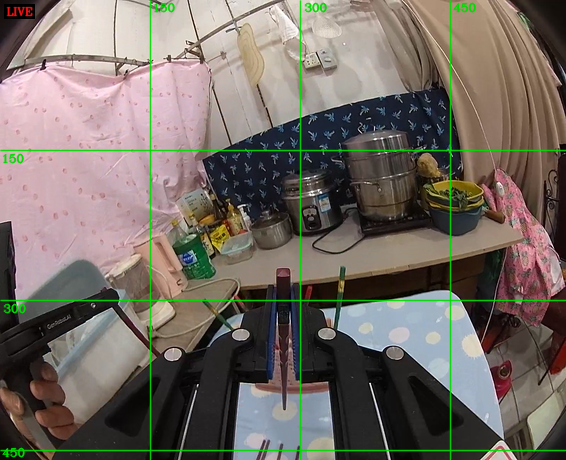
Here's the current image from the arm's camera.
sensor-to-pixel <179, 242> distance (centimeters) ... 82.6
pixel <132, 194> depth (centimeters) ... 74.6
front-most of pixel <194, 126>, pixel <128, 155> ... pixel <128, 155>
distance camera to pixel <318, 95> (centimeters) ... 100.6
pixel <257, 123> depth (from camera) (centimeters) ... 115.4
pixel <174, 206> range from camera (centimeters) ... 106.9
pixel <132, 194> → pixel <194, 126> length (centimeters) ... 57.7
